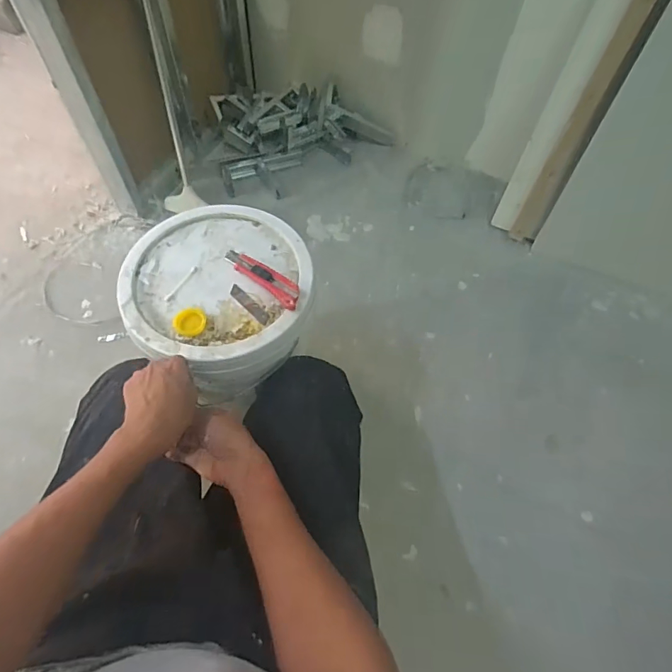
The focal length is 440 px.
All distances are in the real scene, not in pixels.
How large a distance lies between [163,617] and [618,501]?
0.82m

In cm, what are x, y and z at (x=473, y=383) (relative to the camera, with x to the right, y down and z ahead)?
(29.3, 10.0, 95.2)

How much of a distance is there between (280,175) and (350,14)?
0.46m

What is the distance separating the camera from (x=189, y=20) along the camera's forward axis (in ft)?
3.50

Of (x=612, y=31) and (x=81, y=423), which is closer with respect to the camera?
(x=81, y=423)

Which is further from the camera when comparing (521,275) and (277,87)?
(277,87)

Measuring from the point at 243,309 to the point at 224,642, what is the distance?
0.39 m

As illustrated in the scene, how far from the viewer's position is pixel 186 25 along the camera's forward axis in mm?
1064

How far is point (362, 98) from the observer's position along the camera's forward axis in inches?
50.44

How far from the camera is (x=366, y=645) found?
0.39 m

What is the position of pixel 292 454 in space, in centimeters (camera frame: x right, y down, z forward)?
(-5.9, 15.6, 58.2)

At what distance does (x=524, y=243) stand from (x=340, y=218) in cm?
49.2

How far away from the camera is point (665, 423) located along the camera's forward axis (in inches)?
37.27

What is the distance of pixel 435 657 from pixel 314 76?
1422 mm

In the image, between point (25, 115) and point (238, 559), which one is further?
point (25, 115)

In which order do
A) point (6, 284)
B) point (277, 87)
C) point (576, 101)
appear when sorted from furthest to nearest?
point (277, 87), point (6, 284), point (576, 101)

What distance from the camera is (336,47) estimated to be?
121.5 cm

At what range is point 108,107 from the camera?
41.11 inches

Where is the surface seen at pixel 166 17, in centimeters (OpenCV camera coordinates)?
(-37.8, -70.8, 94.1)

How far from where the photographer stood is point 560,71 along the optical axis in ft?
3.13

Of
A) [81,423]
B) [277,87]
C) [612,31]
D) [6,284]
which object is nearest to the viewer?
[81,423]

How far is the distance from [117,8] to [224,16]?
0.35m

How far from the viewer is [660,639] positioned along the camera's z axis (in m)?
0.76
